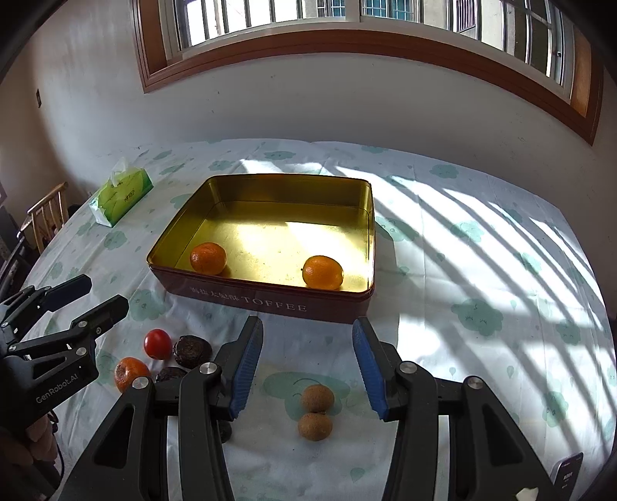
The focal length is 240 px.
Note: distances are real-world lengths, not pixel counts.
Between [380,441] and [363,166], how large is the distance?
426 mm

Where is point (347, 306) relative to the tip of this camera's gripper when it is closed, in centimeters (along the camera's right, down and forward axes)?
(3.2, 0.1, 6.5)

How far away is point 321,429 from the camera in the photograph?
0.140 meters

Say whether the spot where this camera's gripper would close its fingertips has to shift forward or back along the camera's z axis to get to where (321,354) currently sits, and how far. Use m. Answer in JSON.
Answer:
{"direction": "forward", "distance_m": 0.069}

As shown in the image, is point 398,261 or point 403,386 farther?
point 398,261

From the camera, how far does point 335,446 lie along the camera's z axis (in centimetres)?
14.5

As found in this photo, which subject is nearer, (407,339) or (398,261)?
(407,339)

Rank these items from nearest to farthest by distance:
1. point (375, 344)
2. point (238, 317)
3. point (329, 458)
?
1. point (375, 344)
2. point (329, 458)
3. point (238, 317)

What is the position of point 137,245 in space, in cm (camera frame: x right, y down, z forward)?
(-27.0, -2.5, 30.6)

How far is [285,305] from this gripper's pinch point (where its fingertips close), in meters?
0.083

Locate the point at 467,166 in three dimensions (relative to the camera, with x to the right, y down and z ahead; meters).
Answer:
(0.442, -0.263, 0.507)

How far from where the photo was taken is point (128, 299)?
0.790ft

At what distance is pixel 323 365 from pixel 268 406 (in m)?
0.059

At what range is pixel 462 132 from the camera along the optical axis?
0.449 meters

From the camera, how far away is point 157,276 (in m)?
0.224

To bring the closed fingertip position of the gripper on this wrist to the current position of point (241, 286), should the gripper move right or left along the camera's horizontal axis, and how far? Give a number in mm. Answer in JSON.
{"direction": "left", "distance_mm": 58}

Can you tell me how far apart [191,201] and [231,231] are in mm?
71

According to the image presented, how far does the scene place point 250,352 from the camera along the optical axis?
9.1 cm

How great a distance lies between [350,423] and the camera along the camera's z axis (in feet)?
0.514

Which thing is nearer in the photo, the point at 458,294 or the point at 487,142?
the point at 458,294

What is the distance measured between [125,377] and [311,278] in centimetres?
20.6

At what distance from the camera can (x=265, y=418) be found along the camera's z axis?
0.162m

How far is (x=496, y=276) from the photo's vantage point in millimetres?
236

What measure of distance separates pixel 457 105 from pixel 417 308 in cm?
53.8

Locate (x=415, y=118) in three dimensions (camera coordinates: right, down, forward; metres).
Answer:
(0.272, -0.363, 0.477)

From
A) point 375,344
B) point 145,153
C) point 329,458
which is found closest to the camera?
point 375,344

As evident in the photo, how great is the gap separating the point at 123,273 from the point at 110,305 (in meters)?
0.195
